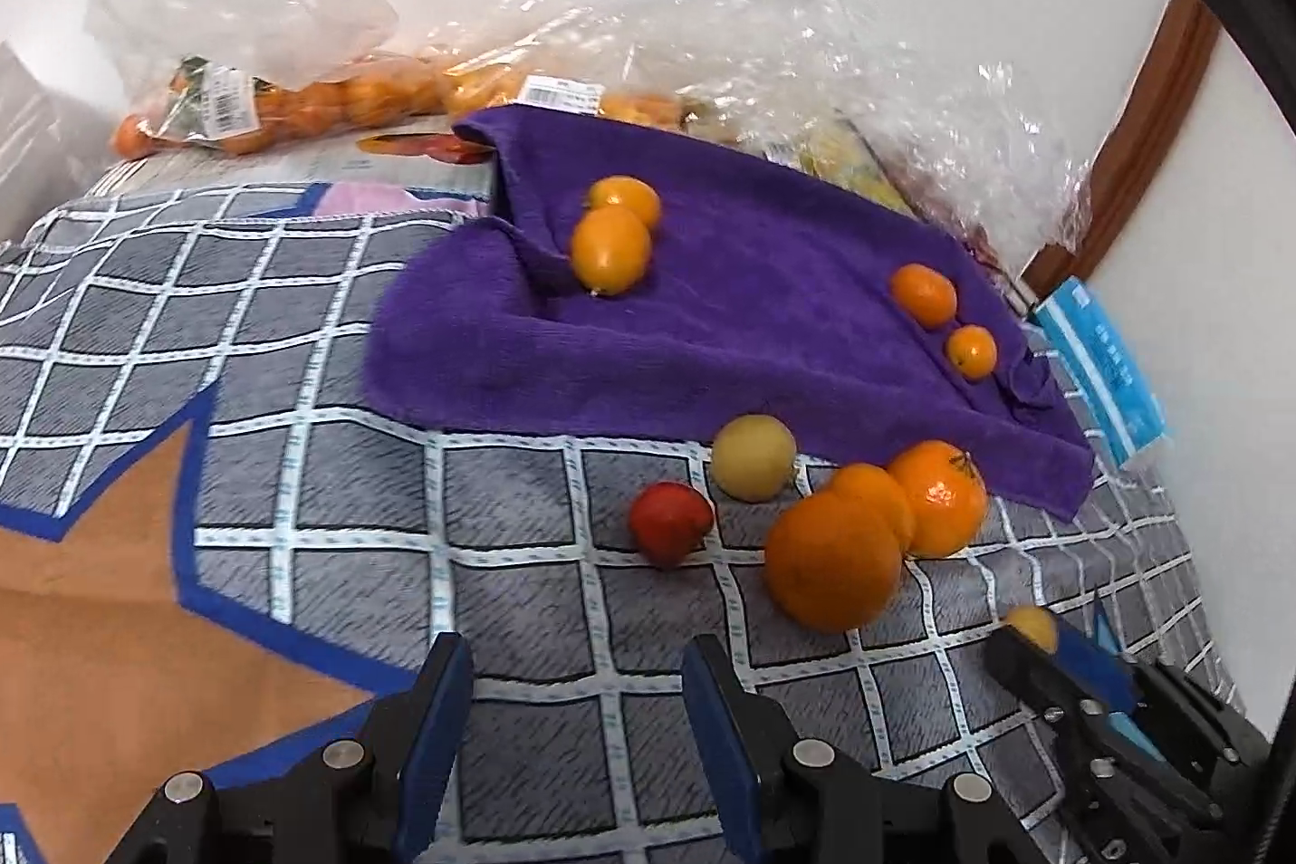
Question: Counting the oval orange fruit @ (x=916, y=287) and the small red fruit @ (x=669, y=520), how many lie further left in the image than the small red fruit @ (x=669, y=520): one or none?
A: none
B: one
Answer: A

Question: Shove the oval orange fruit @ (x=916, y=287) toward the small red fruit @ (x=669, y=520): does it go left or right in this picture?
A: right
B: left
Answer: B

